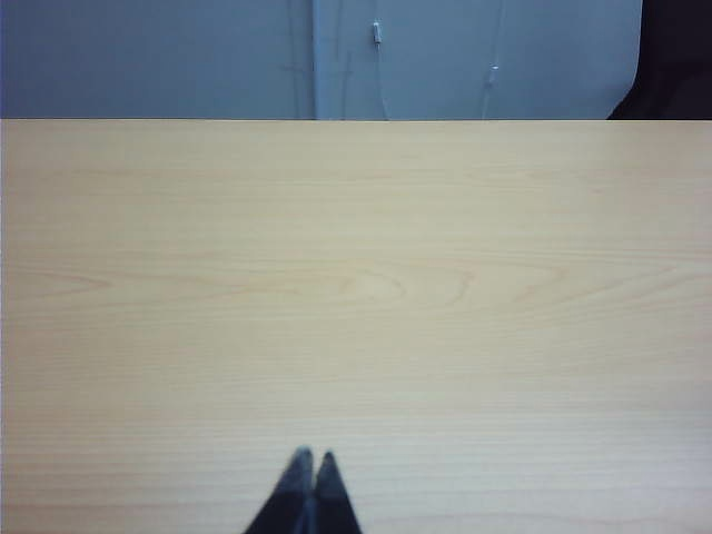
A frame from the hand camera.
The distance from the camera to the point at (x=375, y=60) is 142 cm.
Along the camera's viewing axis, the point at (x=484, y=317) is 35 cm out.
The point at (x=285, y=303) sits 36 cm from the camera.
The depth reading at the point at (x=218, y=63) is 137 cm.
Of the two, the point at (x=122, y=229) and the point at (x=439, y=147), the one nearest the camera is the point at (x=122, y=229).
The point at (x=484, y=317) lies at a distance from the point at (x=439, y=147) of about 33 cm.
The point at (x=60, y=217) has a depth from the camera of 45 cm.
